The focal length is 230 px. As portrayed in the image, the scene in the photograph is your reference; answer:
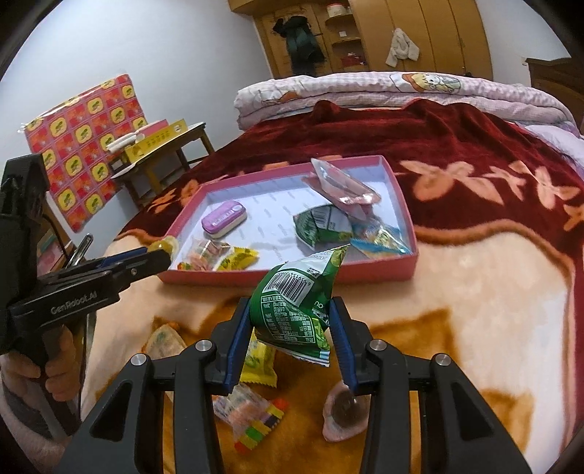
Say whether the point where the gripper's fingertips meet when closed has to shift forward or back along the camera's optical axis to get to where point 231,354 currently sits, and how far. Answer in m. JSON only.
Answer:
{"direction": "back", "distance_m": 0.057}

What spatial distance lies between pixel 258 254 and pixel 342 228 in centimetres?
9.2

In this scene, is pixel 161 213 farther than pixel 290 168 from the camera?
Yes

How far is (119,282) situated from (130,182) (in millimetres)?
1461

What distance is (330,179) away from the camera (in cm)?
18.2

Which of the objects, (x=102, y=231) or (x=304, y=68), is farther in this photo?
(x=304, y=68)

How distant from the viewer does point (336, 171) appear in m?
0.183

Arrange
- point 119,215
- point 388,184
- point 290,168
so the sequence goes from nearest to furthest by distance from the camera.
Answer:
1. point 388,184
2. point 290,168
3. point 119,215

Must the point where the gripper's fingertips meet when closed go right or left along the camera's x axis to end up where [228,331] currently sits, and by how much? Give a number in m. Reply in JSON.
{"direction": "left", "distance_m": 0.027}

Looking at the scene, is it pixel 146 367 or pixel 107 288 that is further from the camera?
pixel 107 288

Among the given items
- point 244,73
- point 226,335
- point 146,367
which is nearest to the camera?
point 146,367

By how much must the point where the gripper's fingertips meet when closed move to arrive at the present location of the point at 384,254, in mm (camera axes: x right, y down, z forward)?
(69, -29, 33)

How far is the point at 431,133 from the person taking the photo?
0.404 meters

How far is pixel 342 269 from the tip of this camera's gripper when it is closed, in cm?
5.6

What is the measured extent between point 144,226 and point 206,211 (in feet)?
0.600

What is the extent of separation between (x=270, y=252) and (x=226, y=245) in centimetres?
5.5

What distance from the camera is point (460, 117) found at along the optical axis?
1.404ft

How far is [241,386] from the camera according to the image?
0.436 feet

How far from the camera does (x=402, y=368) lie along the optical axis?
0.197 feet

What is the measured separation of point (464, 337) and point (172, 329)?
24.7 cm

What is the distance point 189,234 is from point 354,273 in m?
0.241

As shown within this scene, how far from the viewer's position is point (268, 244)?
0.242 meters

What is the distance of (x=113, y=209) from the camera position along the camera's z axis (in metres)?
1.073

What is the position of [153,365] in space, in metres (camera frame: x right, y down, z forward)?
(-0.053, 0.046, 0.064)

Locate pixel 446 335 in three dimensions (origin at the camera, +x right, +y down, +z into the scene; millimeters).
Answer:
(112, 66, 126)

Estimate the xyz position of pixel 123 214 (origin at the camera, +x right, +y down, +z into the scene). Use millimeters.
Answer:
(-1094, -197, 1146)

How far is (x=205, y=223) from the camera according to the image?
10.86 inches
